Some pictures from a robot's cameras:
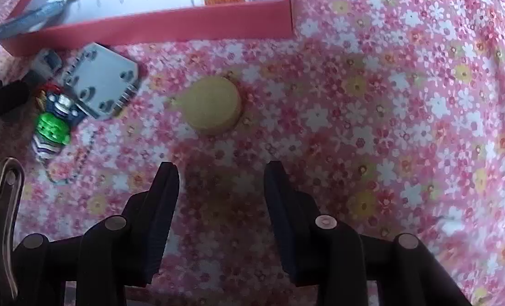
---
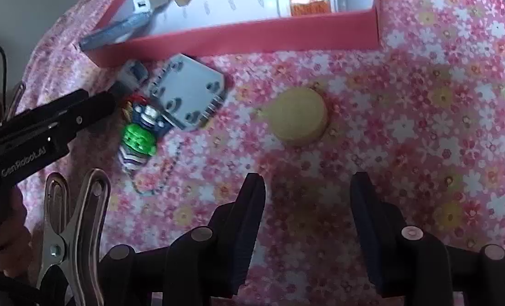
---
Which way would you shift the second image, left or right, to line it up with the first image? Left
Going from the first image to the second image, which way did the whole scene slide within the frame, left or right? Right
